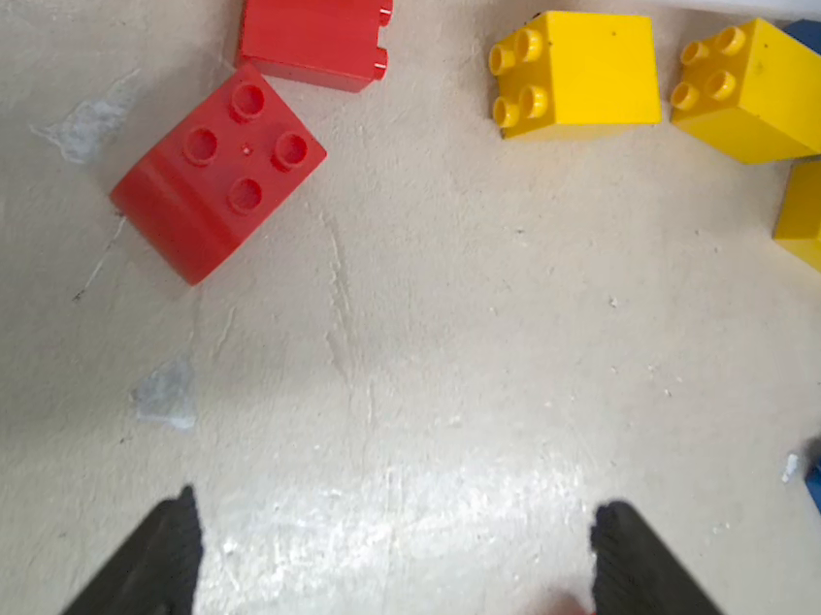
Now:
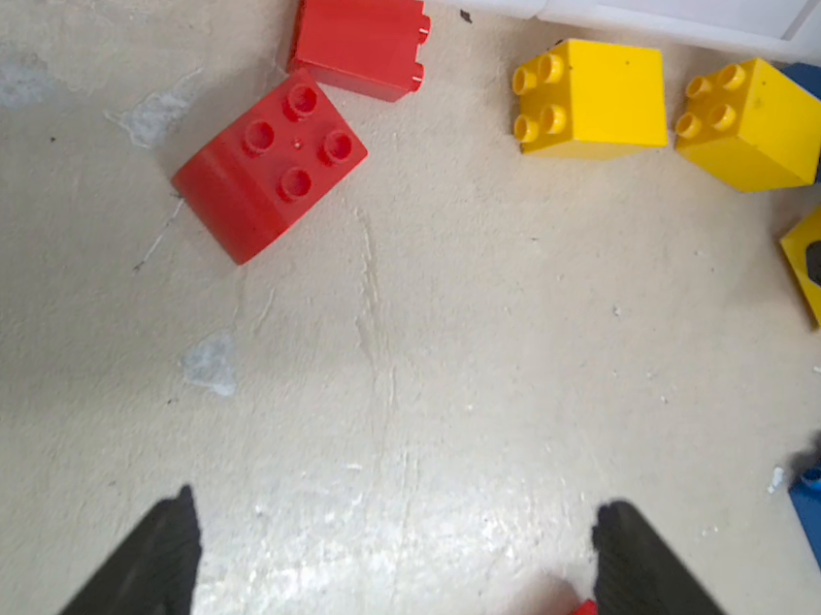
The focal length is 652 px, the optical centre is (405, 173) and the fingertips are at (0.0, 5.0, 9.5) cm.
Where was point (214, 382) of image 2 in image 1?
[172, 415]
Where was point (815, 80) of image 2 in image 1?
out of view
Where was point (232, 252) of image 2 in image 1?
[183, 272]
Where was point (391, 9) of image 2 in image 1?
out of view
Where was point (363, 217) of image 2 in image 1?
[329, 222]
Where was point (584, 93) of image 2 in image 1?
[566, 70]
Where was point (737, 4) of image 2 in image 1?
out of view
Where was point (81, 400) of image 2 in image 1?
[22, 447]
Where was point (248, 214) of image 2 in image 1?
[198, 230]
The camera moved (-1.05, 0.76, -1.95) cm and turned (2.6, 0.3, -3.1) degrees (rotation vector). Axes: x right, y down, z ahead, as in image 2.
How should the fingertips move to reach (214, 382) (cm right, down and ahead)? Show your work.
Match in image 1: (172, 415)
Lens distortion: small
Corrected for the turn = (172, 415) rotated by (-2.6, -0.3, 3.1) degrees = (150, 436)
Parallax in x = 150 - 214 = -64 px
Pixels from centre = 150 - 405 = -255 px
Depth = (focal length * move right - pixels from centre * move ahead) / parallax = (652 * (-1.05) - (-255) * (-1.95)) / (-64) = (-684.6 - 497.25) / (-64) = -1181.85 / (-64) = 18.5 cm
Right of the camera ~ -5.4 cm
Down from the camera ~ 5.5 cm
Offset = (right, down, depth) - fingertips = (-5.4, 5.5, 18.5) - (0.0, 5.0, 9.5) = (-5.4, 0.5, 9.0) cm
If I closed now, would that point be between the fingertips? no
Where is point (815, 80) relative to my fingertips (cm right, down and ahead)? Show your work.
Match in image 1: out of view, so can't triangulate
Depth ~ 26.1 cm
Right of the camera ~ 16.5 cm
Down from the camera ~ -3.5 cm
Offset = (right, down, depth) - fingertips = (16.5, -3.5, 26.1) - (0.0, 5.0, 9.5) = (16.5, -8.5, 16.6) cm
If I closed now, would that point be between the fingertips? no
